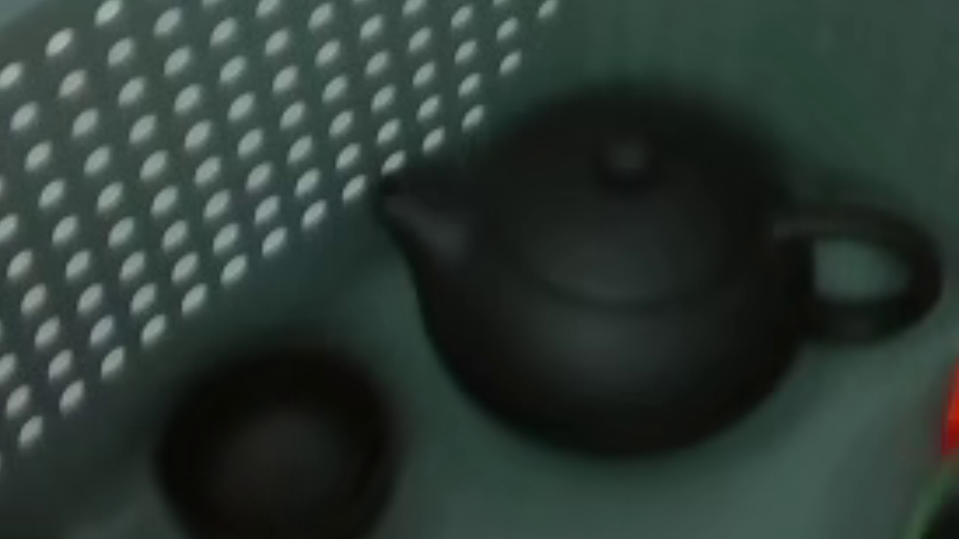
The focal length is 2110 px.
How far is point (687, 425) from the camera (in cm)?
40.7
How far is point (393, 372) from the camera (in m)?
0.43
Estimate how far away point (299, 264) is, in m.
0.42
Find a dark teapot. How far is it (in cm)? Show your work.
Location: (614, 260)
Edge pixels: (588, 97), (738, 413)
Apparent size = sqrt((738 - 588)^2 + (413 - 97)^2) = 350 px
Actual size ≈ 6.8 cm
Distance = focal length * actual size / apparent size = 2110 * 6.8 / 350 = 41.0 cm
